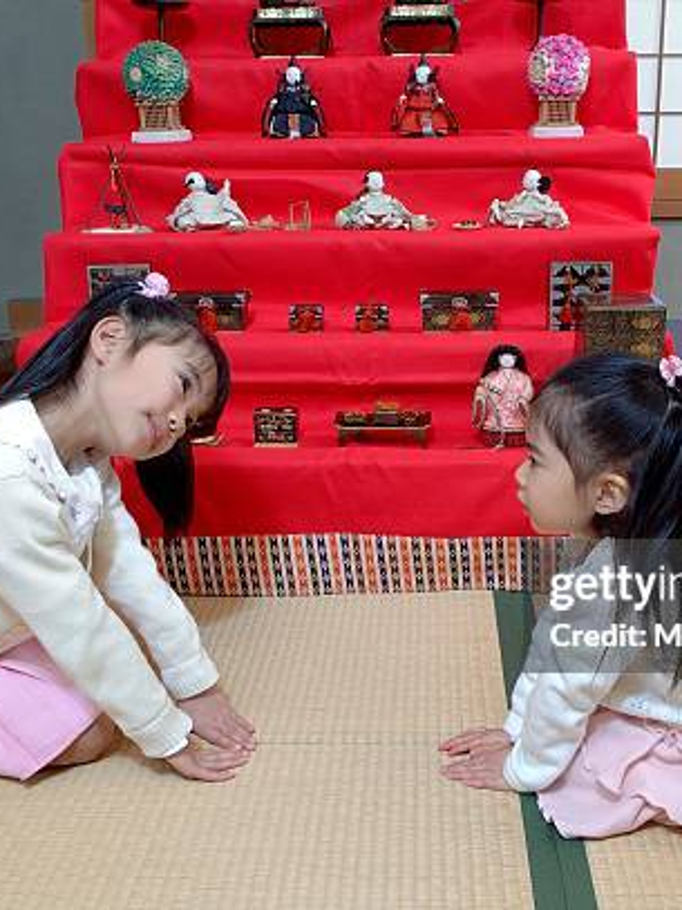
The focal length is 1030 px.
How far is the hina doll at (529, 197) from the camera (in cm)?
266.0
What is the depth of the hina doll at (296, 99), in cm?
283.4
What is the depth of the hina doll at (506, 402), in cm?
243.0
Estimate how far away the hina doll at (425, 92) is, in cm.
284.4
